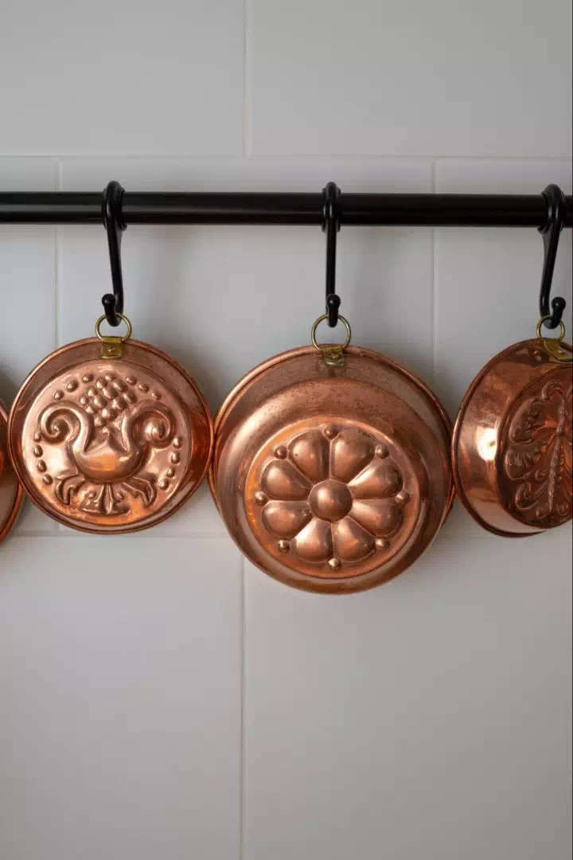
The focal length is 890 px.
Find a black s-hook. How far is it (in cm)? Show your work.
Pixel: (115, 249)
Edges: (111, 181), (115, 325)
Apparent span = √((115 − 111)² + (325 − 181)²) = 144 px
True span ≈ 8.0 cm
Depth = focal length × true span ÷ apparent span = 890 × 8.0 ÷ 144 = 49.4 cm
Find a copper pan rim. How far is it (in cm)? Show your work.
Pixel: (259, 455)
Edges: (245, 555), (395, 361)
Apparent span = √((395 − 245)² + (555 − 361)²) = 245 px
True span ≈ 13.9 cm
Depth = focal length × true span ÷ apparent span = 890 × 13.9 ÷ 245 = 50.5 cm
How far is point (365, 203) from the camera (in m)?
0.492
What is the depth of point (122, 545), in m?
0.536
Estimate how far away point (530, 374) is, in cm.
50.9
